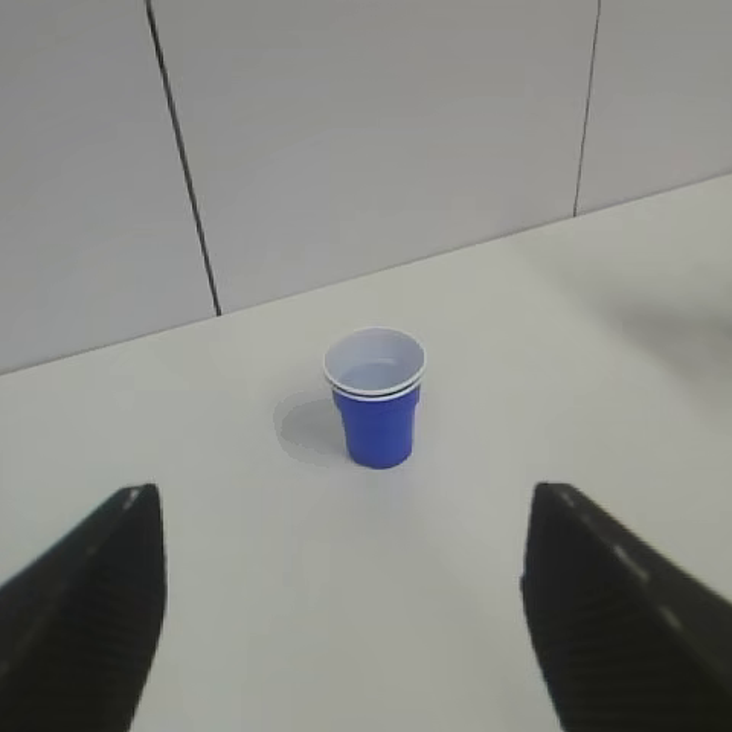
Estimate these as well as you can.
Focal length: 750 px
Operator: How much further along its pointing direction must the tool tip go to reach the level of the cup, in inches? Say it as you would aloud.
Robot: Sixteen inches
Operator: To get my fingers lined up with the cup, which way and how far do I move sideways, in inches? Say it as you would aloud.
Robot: One inch right
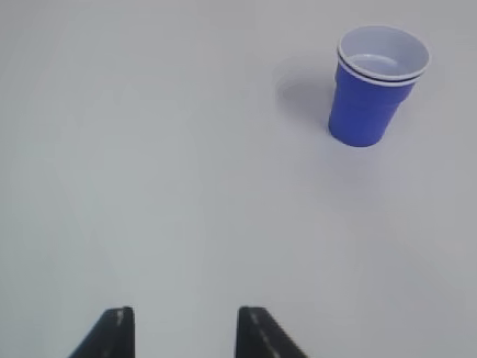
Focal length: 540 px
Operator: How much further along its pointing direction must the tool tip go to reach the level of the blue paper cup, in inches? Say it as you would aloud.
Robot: Fifteen inches
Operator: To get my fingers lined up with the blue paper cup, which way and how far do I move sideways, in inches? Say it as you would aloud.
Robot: Seven inches right
